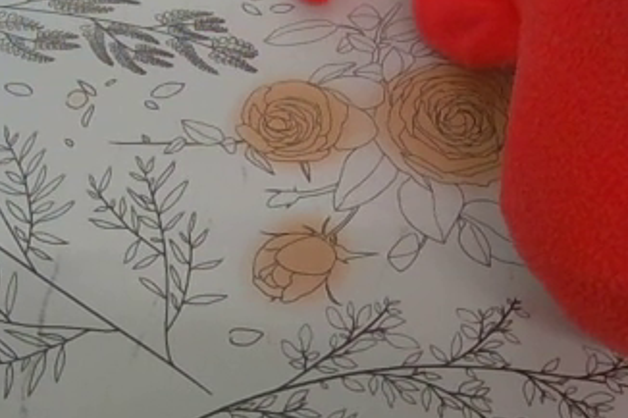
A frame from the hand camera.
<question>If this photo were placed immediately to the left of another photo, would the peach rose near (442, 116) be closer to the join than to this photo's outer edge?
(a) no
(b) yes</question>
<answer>(b) yes</answer>
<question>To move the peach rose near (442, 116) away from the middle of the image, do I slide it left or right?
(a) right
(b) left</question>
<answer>(a) right</answer>
